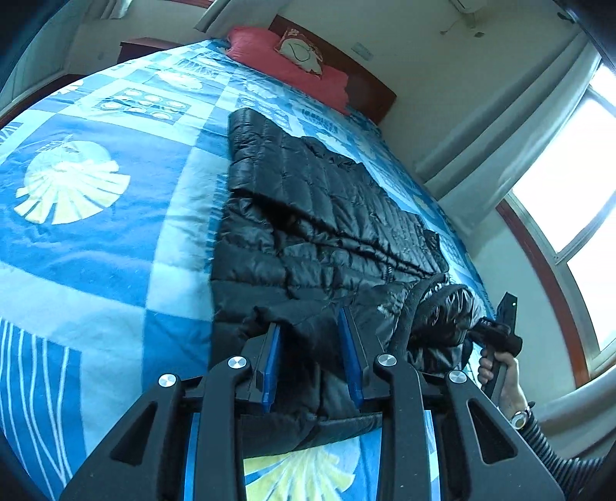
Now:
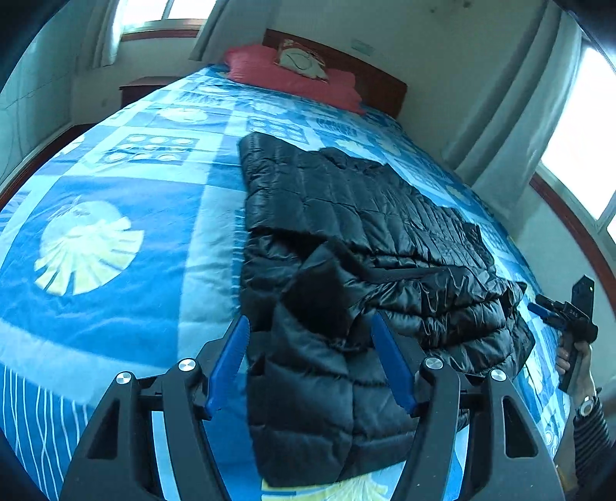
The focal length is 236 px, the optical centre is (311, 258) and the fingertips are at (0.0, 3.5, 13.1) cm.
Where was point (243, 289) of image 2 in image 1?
[218, 241]
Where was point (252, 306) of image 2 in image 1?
[225, 259]
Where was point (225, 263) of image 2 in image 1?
[203, 218]
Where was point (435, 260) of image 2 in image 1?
[393, 254]
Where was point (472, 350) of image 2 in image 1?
[427, 353]
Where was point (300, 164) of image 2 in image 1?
[283, 145]
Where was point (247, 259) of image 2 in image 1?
[226, 215]
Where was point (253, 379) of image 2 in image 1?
[220, 326]
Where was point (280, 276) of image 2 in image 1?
[252, 237]
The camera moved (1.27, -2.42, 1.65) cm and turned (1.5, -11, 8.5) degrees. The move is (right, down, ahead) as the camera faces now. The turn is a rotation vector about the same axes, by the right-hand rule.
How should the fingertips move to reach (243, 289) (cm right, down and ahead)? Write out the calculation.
In image 1: (218, 241)
Lens distortion: small
With the camera's turn undone = (218, 241) rotated by (-1.5, 11, -8.5) degrees = (266, 258)
Parallax in y = 258 - 289 = -31 px
Pixels from centre = 258 - 258 = 0 px
Depth = (focal length * move down - pixels from centre * move ahead) / parallax = (236 * (-2.42) - 0 * 1.65) / (-31) = (-571.12 - 0) / (-31) = -571.12 / (-31) = 18.4 cm
Right of the camera ≈ -5.5 cm
Down from the camera ≈ 2.5 cm
Offset = (right, down, depth) - fingertips = (-5.5, 2.5, 18.4) - (0.0, 3.5, 13.1) = (-5.5, -1.0, 5.3) cm
Between the fingers? no
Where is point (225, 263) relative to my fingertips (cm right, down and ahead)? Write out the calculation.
In image 1: (203, 218)
Lens distortion: too large to triangulate
Depth ≈ 20.8 cm
Right of the camera ≈ -8.0 cm
Down from the camera ≈ 0.5 cm
Offset = (right, down, depth) - fingertips = (-8.0, 0.5, 20.8) - (0.0, 3.5, 13.1) = (-8.0, -3.0, 7.7) cm
Between the fingers? no
